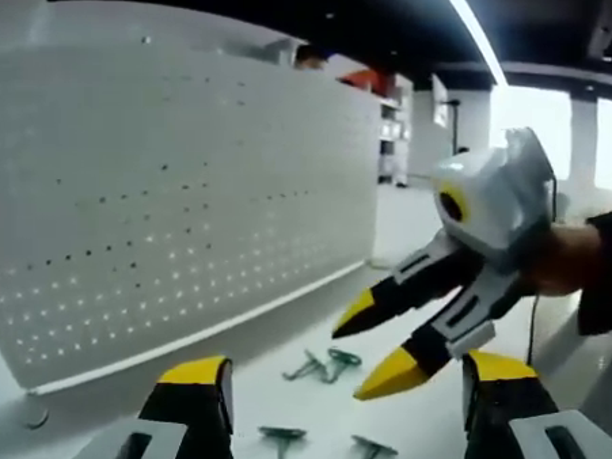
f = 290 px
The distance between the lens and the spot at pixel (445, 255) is 7.8 in.
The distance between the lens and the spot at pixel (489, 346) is 12.4 in.
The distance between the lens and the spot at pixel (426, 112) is 181.9 in.
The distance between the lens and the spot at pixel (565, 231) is 5.8 in.
